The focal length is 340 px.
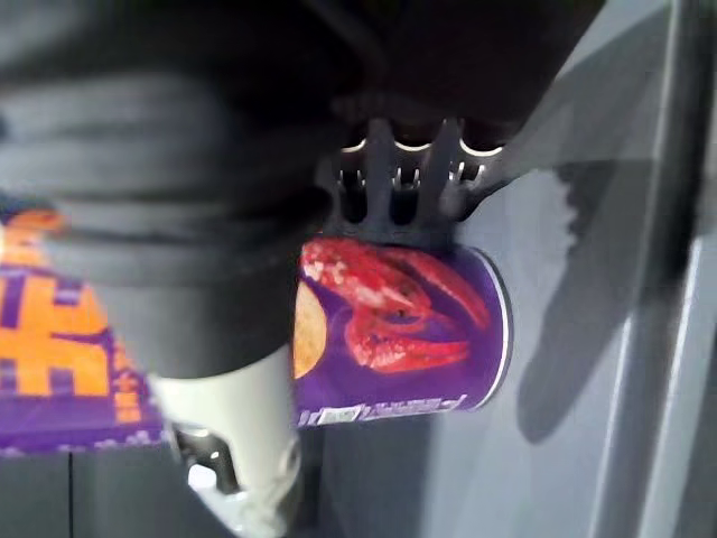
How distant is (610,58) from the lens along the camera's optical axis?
0.344ft

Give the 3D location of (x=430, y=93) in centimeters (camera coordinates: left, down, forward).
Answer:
(-1.5, -3.5, 6.4)

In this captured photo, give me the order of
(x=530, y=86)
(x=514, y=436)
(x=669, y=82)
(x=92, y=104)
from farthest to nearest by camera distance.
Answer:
(x=514, y=436) → (x=669, y=82) → (x=530, y=86) → (x=92, y=104)

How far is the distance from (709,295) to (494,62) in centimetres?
8.8

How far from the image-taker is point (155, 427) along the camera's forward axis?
93 mm

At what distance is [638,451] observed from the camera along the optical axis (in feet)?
0.321

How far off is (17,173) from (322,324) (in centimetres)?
7.8

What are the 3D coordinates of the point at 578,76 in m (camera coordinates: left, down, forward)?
(-0.077, -0.069, 0.114)

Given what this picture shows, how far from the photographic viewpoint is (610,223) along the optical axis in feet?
0.339

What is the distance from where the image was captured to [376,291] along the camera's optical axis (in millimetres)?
114

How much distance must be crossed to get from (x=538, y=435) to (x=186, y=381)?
0.391ft

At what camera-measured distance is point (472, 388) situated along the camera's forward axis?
0.129 metres

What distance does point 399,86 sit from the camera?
61 millimetres

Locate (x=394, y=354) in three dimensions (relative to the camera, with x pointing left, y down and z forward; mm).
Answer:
(-16, 25, 116)

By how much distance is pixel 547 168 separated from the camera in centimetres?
12.2

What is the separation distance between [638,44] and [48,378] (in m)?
0.187

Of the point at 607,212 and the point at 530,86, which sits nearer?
the point at 530,86

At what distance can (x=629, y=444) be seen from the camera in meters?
0.099

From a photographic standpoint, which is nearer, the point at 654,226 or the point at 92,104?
the point at 92,104

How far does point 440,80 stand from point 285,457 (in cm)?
8.8

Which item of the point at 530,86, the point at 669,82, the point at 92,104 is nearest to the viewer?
the point at 92,104

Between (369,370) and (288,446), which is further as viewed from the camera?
(369,370)
